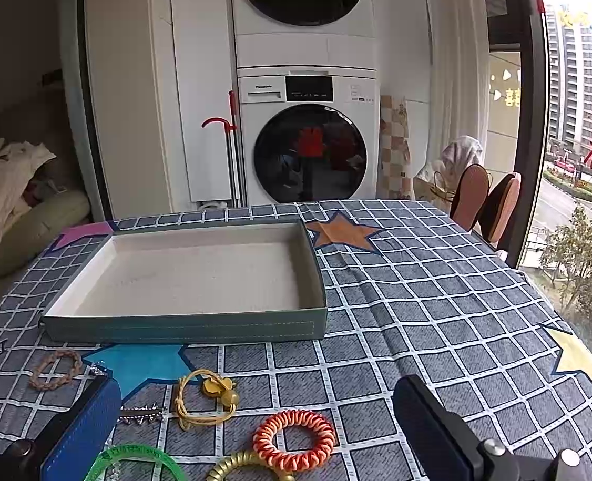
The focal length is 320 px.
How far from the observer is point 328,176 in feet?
4.695

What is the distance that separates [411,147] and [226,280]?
4.697 ft

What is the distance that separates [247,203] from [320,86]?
61.8 centimetres

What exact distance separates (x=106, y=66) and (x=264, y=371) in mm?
1172

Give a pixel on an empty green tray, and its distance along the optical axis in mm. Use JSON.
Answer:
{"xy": [185, 329], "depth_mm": 267}

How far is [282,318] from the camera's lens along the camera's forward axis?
0.271 m

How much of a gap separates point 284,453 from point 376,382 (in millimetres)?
103

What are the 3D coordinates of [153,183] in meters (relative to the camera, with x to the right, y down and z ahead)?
(-0.520, -0.226, 1.109)

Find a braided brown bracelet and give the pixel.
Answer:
(55, 369)

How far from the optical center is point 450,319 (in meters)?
0.312

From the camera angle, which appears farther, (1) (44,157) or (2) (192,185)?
(2) (192,185)

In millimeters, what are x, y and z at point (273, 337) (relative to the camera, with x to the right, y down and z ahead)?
(-19, 86, 279)

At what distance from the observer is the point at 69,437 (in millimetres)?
55

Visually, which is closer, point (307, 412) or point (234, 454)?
point (234, 454)

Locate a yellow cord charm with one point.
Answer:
(206, 400)

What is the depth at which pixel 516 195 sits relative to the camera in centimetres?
90.6

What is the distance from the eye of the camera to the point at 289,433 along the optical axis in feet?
0.649

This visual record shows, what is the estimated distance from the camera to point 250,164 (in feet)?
4.545

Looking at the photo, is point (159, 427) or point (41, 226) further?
point (41, 226)

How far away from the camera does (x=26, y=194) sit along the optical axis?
0.921m
